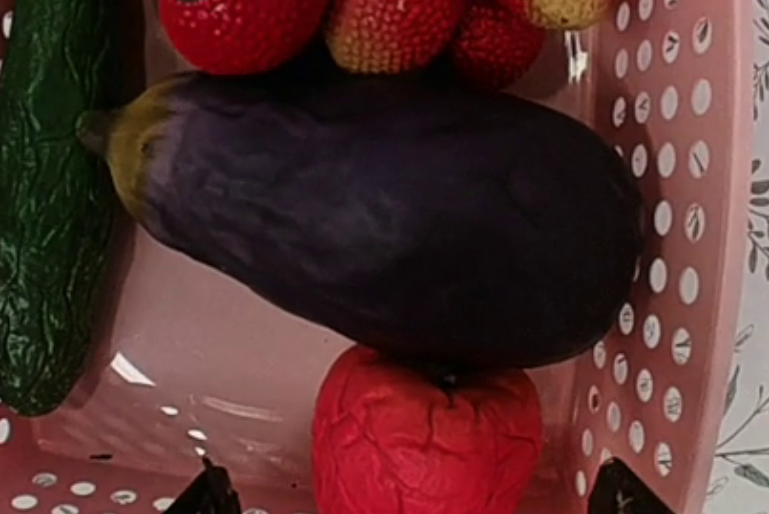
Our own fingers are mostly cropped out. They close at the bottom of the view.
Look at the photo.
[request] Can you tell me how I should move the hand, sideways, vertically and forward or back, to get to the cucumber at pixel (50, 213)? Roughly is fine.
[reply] Left 10 cm, then up 1 cm, then forward 8 cm.
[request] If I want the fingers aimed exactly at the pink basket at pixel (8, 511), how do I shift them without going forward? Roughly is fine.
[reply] Left 12 cm, then down 7 cm.
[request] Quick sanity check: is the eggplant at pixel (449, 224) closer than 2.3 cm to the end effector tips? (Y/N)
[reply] N.
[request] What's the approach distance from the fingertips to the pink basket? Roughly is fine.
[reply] About 3 cm.
